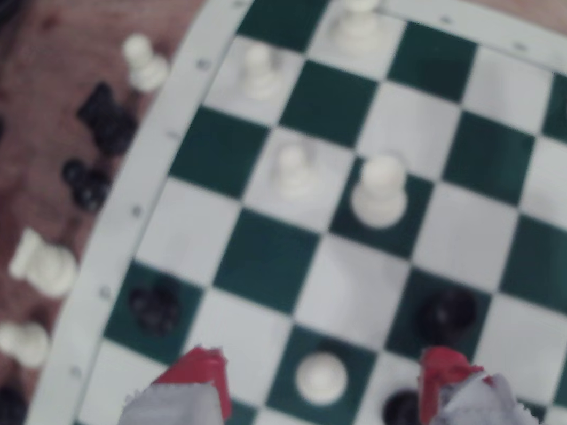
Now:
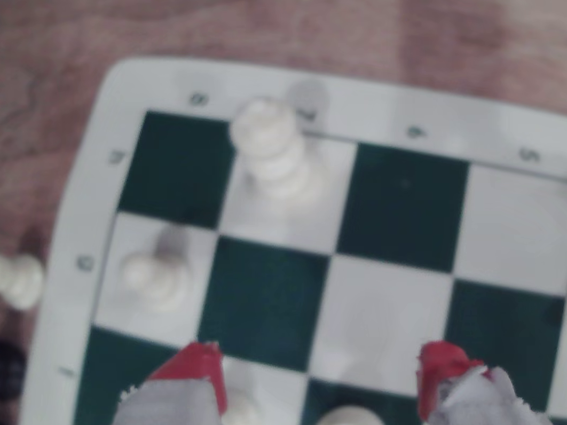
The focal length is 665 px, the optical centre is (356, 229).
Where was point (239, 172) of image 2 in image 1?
[327, 21]
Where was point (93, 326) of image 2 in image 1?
[200, 106]
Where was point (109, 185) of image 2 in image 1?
[229, 21]
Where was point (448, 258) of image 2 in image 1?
[459, 96]
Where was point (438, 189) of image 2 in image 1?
[457, 55]
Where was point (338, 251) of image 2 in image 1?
[386, 80]
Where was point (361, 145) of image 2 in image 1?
[409, 22]
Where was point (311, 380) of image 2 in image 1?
[355, 157]
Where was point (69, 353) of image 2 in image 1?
[175, 123]
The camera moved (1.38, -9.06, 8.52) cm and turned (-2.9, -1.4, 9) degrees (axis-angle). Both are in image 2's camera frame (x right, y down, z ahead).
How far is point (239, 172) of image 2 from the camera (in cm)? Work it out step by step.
Match in image 1: (327, 21)
Lens distortion: too large to triangulate
Estimated depth ≈ 21.0 cm
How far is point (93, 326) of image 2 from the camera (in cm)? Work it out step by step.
Match in image 1: (200, 106)
Lens distortion: too large to triangulate
Estimated depth ≈ 19.9 cm
